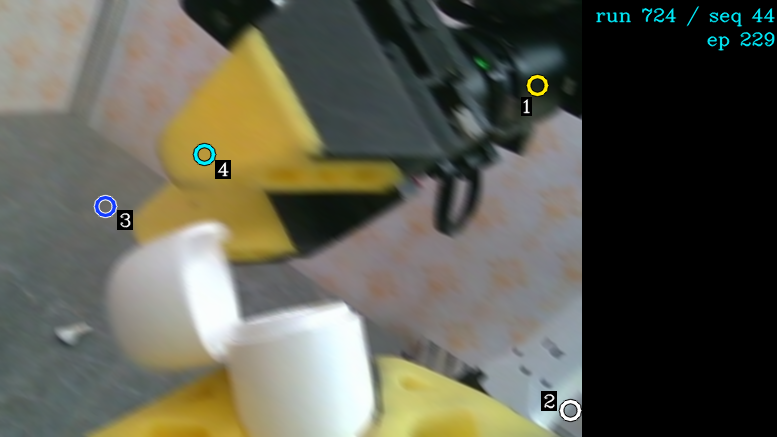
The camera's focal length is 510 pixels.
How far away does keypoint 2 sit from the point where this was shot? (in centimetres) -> It's 71.3cm away.
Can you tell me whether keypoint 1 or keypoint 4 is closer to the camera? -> That's keypoint 4.
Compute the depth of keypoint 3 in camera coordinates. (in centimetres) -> Somewhere near 70.0cm.
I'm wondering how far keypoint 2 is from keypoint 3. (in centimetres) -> I get 71.6cm.
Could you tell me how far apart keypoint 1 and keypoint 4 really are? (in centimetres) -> 16.0cm or so.
